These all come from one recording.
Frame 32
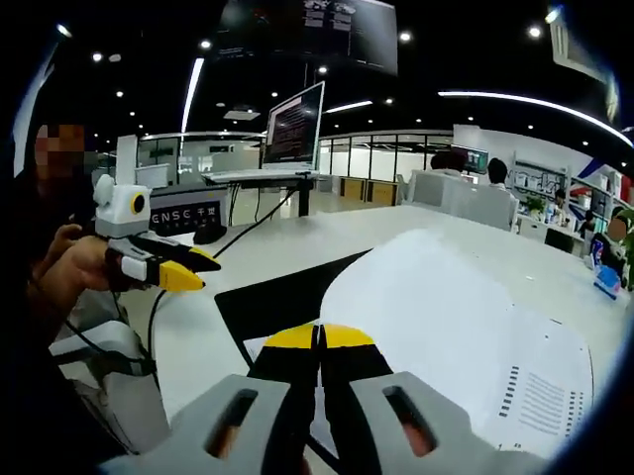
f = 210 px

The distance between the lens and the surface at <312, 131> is 18.6 inches.
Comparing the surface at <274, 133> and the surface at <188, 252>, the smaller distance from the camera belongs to the surface at <188, 252>.
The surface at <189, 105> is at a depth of 130.8 inches.
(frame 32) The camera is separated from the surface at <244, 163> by 212.0 inches.
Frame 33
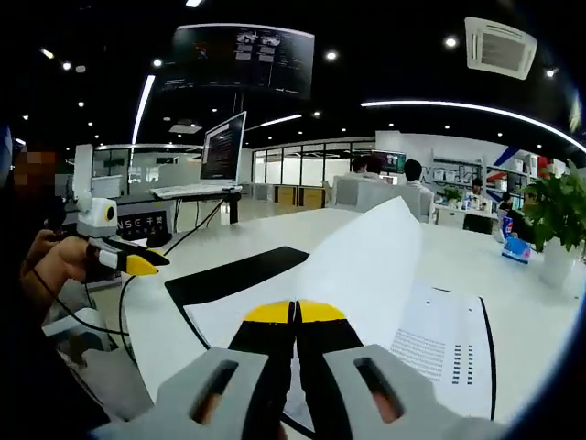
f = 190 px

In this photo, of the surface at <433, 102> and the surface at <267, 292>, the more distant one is the surface at <433, 102>.
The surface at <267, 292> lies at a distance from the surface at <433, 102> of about 158.2 inches.
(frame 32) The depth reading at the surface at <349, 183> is 226.6 inches.
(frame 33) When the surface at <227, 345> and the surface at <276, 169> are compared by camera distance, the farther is the surface at <276, 169>.
